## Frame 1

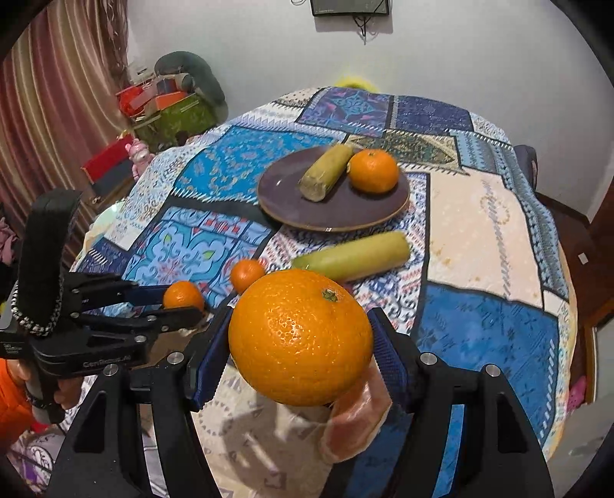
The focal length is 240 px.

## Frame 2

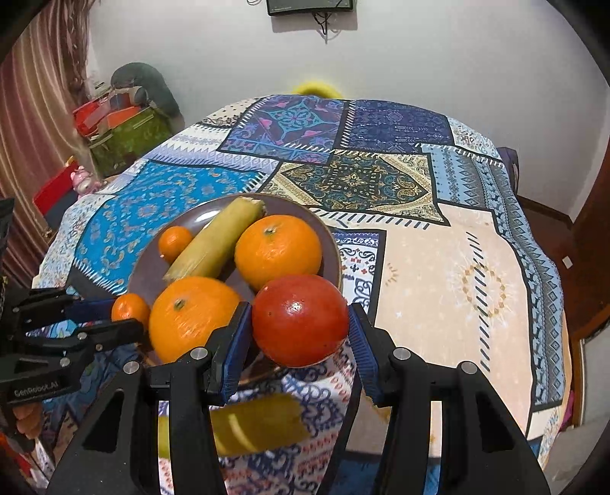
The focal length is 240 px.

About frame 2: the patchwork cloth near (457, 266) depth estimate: 18.4 centimetres
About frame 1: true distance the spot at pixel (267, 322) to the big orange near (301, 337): 1.4 centimetres
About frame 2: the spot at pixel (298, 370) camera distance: 14.7 centimetres
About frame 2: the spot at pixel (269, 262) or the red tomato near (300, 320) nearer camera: The red tomato near (300, 320)
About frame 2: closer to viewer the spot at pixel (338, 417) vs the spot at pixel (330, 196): The spot at pixel (338, 417)
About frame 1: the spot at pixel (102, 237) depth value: 34.1 centimetres
